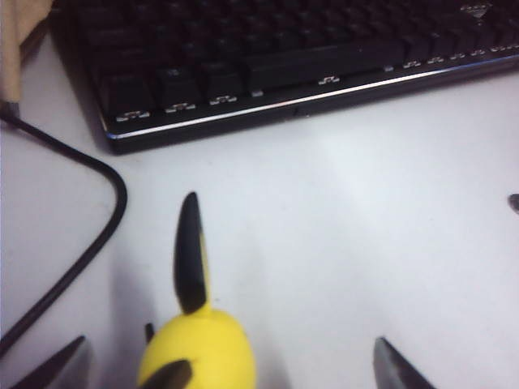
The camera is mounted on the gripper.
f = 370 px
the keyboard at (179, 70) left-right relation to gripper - left
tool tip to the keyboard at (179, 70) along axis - 12.2 cm
